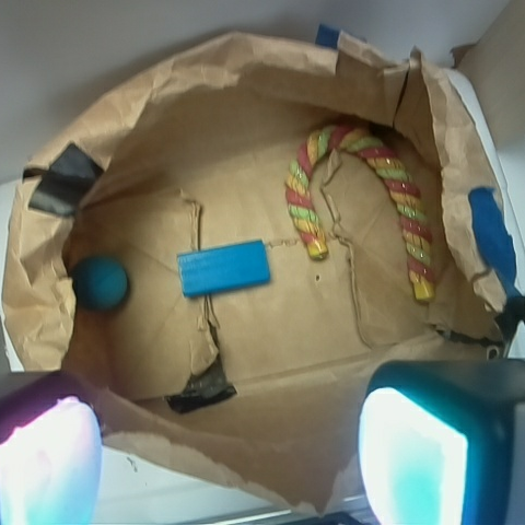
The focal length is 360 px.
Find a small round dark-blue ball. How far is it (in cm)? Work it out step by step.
Location: (101, 282)
Opposite edges: (96, 257), (106, 310)
Size in pixels = sqrt((106 - 96)**2 + (310 - 257)**2) = 54 px
Actual size ~ 4.0 cm
Distance = focal length * actual size / size in pixels = 360 * 4.0 / 54 = 26.7 cm
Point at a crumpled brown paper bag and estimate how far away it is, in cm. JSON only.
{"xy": [246, 77], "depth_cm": 20.9}
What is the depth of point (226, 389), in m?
0.265
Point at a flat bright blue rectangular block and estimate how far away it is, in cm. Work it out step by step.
Location: (223, 269)
Opposite edges: (180, 276), (269, 260)
Size in pixels = sqrt((269 - 180)**2 + (276 - 260)**2) = 90 px
Actual size ~ 6.4 cm
Distance = focal length * actual size / size in pixels = 360 * 6.4 / 90 = 25.6 cm
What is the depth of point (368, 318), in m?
0.253
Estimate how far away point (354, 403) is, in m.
0.230
